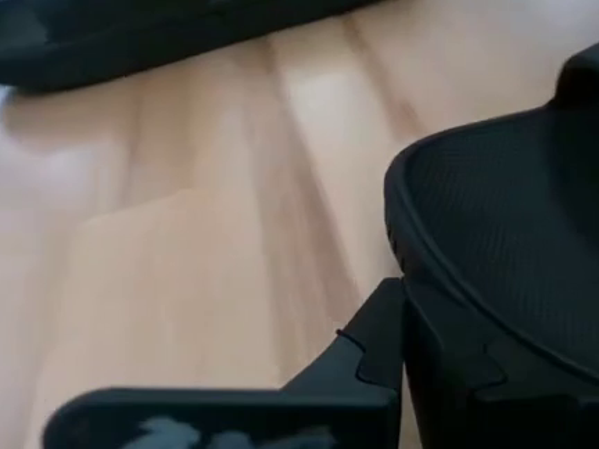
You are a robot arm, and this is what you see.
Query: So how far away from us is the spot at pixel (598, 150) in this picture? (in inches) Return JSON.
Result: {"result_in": 4.4}
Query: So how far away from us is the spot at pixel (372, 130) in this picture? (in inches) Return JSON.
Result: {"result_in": 6.9}
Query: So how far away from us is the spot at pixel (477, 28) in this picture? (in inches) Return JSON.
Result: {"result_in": 8.3}
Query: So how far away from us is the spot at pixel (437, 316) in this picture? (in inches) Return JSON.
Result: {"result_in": 3.1}
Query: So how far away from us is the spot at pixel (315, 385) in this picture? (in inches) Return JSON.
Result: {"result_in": 2.3}
